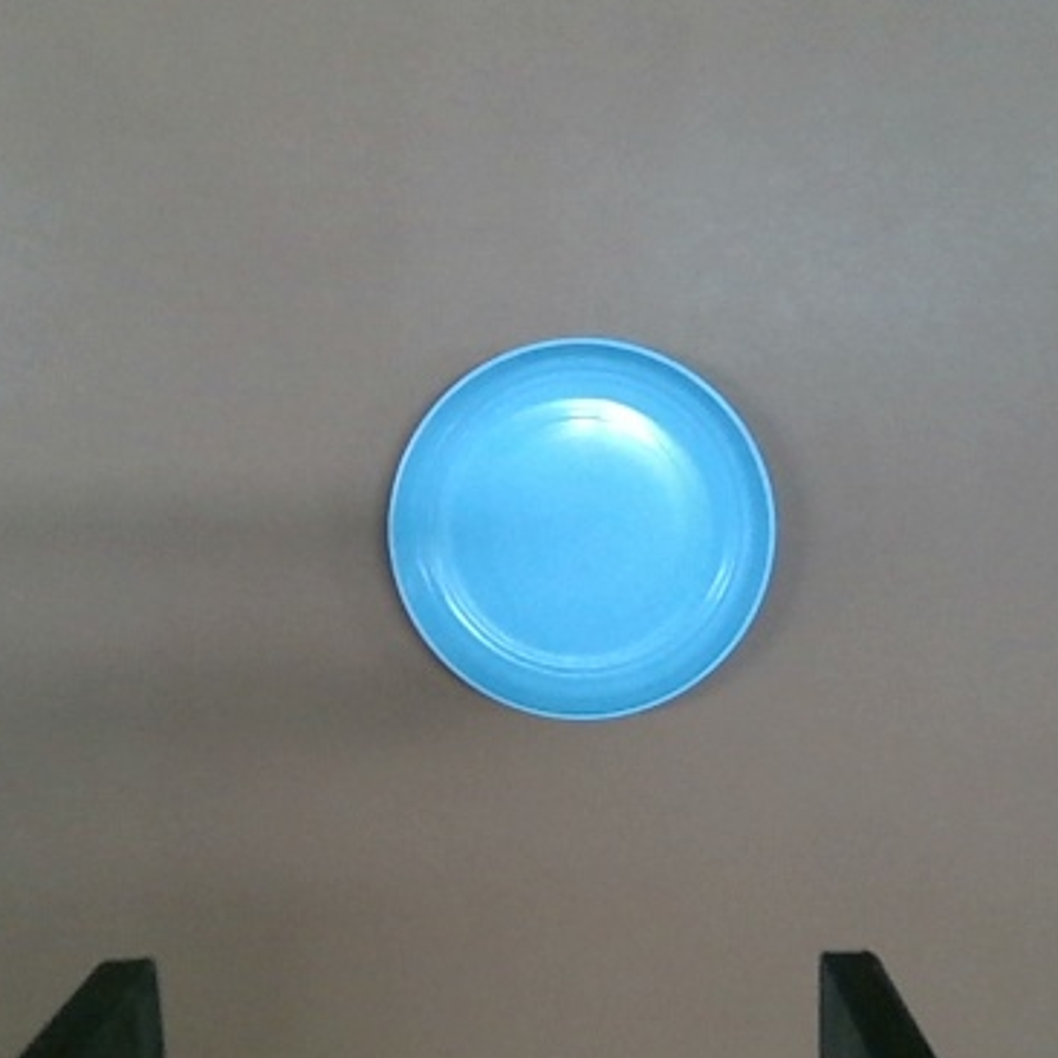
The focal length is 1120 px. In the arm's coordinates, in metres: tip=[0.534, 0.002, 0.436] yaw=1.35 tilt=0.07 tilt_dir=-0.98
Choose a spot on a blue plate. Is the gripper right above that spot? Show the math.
Blue plate: at (582, 530)
Where the gripper would land: (575, 542)
Error right in the image: about 0.004 m
Error up in the image: about 0.006 m
Image right, in the arm's axes = (cos(yaw), sin(yaw)) = (cos(1.35), sin(1.35)) = (0.219, 0.976)
Image up, in the arm's axes = (-sin(yaw), cos(yaw)) = (-0.976, 0.219)
Move = error right * image right + error up * image up = 0.004 * (0.219, 0.976) + 0.006 * (-0.976, 0.219) = (-0.005, 0.005) m
Goal = tip + move = (0.534, 0.002) + (-0.005, 0.005) = (0.529, 0.007) m
Distance to move = sqrt((-0.005)^2 + 0.005^2) = 0.007 m
Lined up (within 0.02 m)? 0.007 < 0.02, so yes
